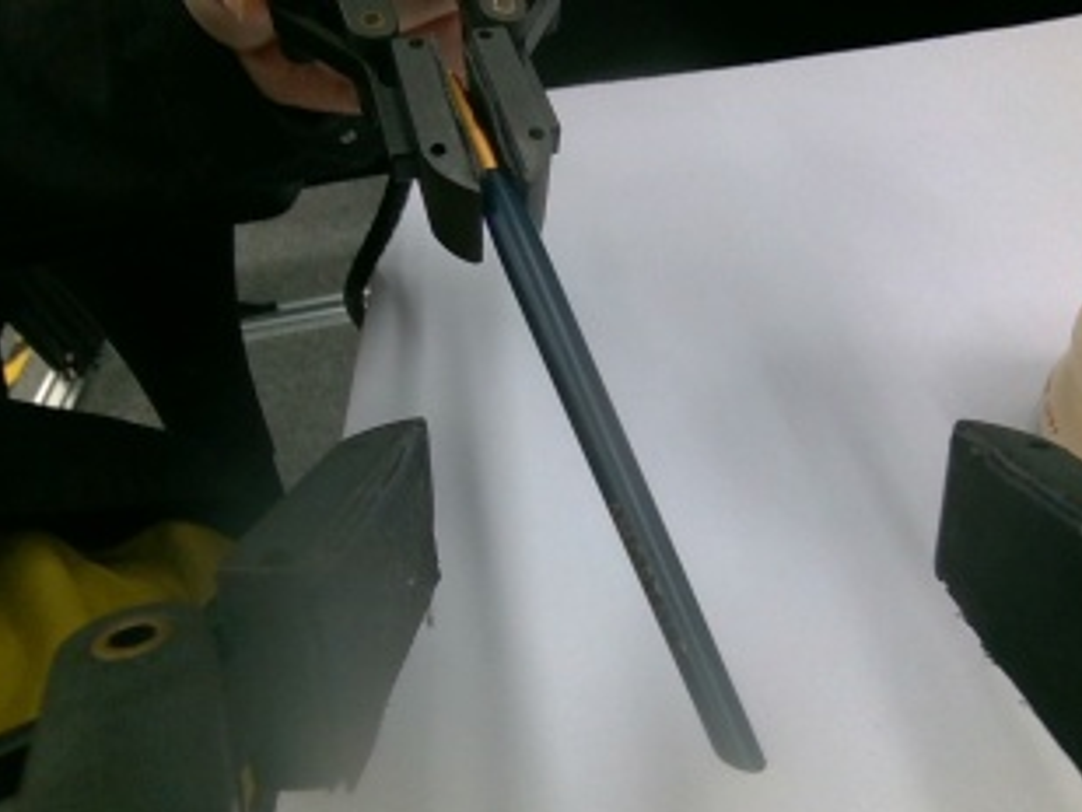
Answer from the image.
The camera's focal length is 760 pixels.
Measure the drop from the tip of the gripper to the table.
The fingertips are 0.149m off the table.

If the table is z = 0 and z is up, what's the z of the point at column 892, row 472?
Relative to the table, the height of the point at column 892, row 472 is 0.000m.

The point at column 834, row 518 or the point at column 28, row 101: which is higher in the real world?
Of the point at column 834, row 518 and the point at column 28, row 101, the point at column 28, row 101 is higher.

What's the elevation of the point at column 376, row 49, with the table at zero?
Measured up from the table, the point at column 376, row 49 is at 0.173m.

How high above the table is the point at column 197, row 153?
Measured up from the table, the point at column 197, row 153 is at 0.096m.

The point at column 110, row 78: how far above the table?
The point at column 110, row 78 is 0.127m above the table.

